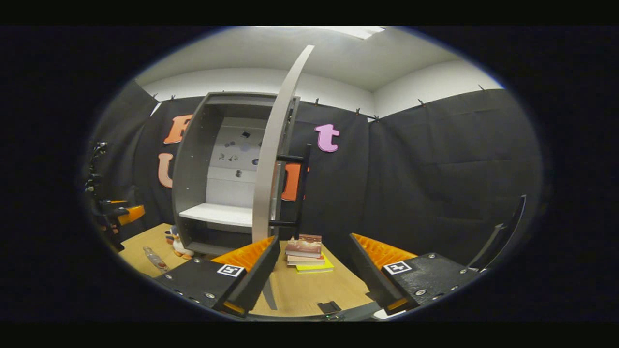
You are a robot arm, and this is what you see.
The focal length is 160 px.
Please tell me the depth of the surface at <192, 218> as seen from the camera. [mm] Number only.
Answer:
465
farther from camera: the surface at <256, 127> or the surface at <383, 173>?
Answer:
surface at <383, 173>
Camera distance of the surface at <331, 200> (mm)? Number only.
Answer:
1147
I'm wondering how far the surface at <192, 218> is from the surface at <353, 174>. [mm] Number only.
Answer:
1118
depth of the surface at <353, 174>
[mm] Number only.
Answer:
1200
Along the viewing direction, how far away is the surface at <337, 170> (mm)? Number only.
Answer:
1172
